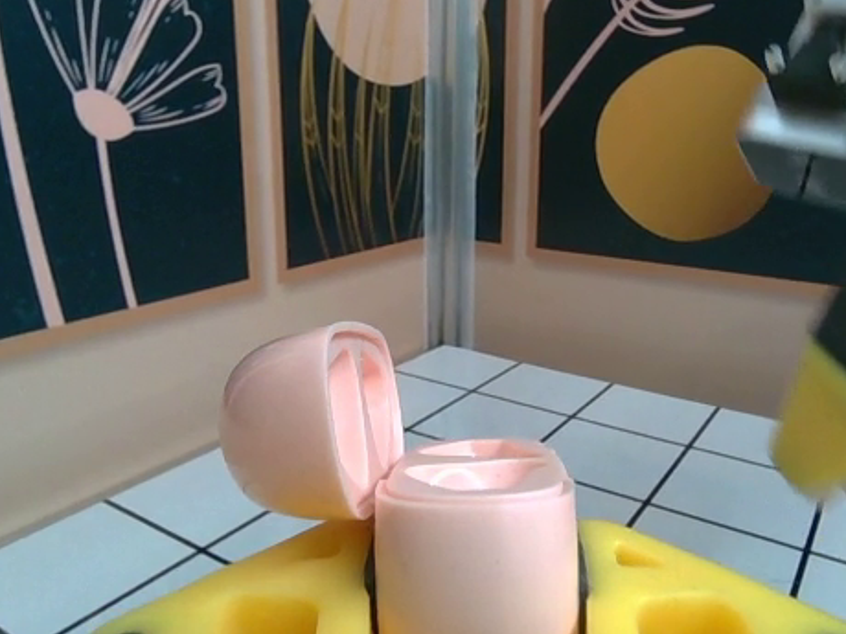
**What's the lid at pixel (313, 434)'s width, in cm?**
Around 2.2 cm

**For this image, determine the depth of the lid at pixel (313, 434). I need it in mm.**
Around 75 mm

